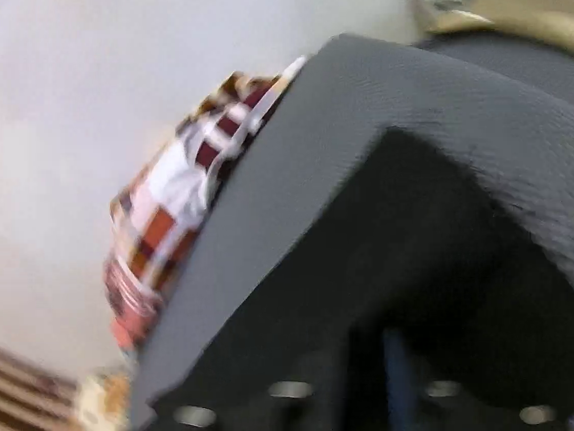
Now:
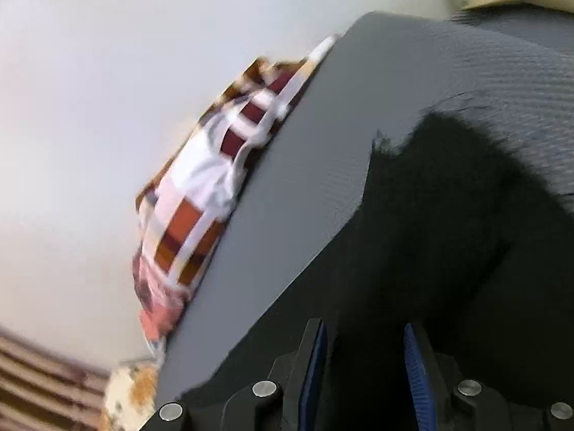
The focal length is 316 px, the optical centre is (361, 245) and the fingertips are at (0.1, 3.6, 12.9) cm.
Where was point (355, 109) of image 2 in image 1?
[323, 128]
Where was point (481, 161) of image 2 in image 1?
[433, 176]
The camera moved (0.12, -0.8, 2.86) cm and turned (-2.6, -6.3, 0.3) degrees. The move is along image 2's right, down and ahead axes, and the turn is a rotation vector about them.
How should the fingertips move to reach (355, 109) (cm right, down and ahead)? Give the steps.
In image 1: (323, 128)
Lens distortion: small
Without the rotation = (323, 128) rotated by (2.6, 6.3, -0.3) degrees = (357, 112)
Shift in y = 112 - 109 = 3 px, too small to triangulate
Depth ≈ 28.8 cm
Right of the camera ≈ -0.7 cm
Down from the camera ≈ -13.3 cm
Offset = (right, down, depth) - fingertips = (-0.7, -13.3, 28.8) - (0.1, 3.6, 12.9) = (-0.8, -16.9, 15.9) cm
Would the fingertips close on that exact spot? no
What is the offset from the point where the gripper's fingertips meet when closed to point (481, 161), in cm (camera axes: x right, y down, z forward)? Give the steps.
In image 1: (433, 176)
Lens distortion: too large to triangulate
Depth ≈ 13.7 cm
Right of the camera ≈ 5.6 cm
Down from the camera ≈ -4.0 cm
Offset = (right, down, depth) - fingertips = (5.6, -4.0, 13.7) - (0.1, 3.6, 12.9) = (5.5, -7.6, 0.8) cm
Would the fingertips close on that exact spot? no
